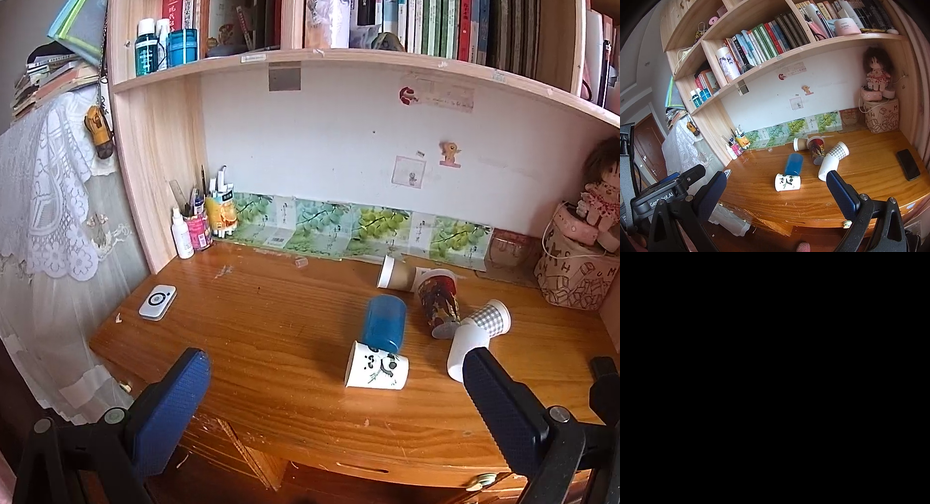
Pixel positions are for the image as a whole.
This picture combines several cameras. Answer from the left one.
**Say the depth of the red patterned cup at (x=438, y=299).**
Approximately 50.5 cm.

**i need the depth for the checked cup at (x=494, y=319)**
Approximately 45.9 cm.

**Need depth of the white panda cup at (x=376, y=368) from the camera.**
Approximately 39.9 cm.

**i need the depth for the wooden desk at (x=254, y=329)**
Approximately 54.5 cm.

**Work out how far the brown paper cup at (x=397, y=272) is from the camera's viewpoint.**
Approximately 59.3 cm.

